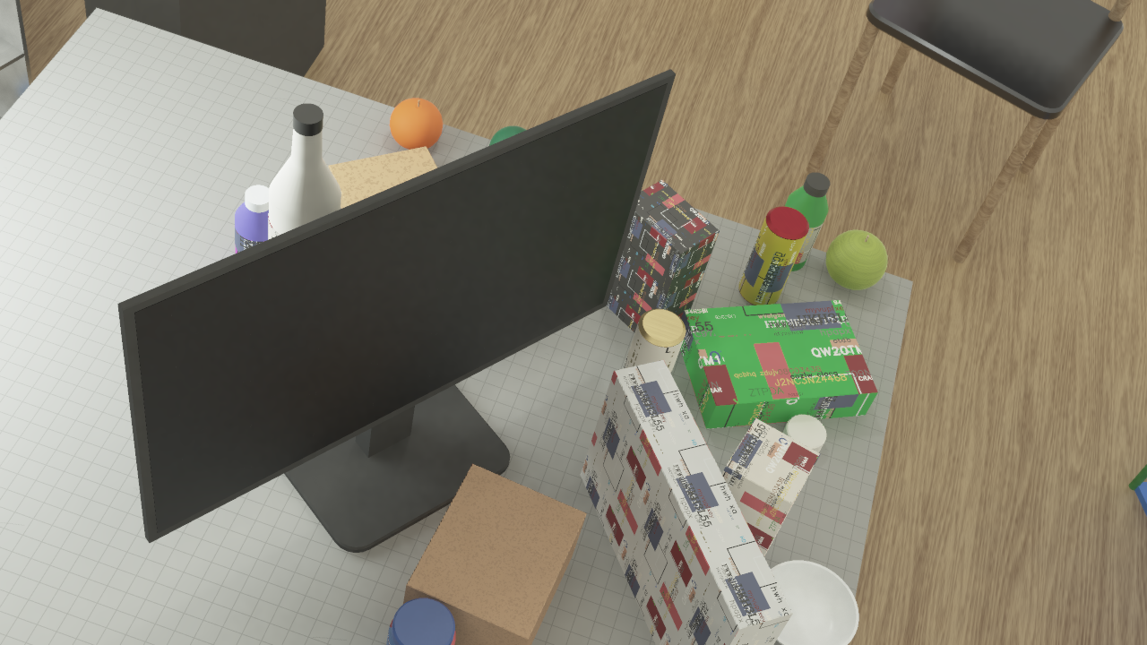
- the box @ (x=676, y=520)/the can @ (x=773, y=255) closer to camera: The box.
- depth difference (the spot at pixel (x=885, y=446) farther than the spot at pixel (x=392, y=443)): 1.23 m.
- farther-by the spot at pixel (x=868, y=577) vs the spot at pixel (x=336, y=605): 1.15 m.
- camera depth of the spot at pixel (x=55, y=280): 1.62 m.
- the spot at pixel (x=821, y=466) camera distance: 1.65 m.
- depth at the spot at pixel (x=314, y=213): 1.50 m.
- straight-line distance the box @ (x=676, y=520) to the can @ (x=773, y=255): 0.46 m.
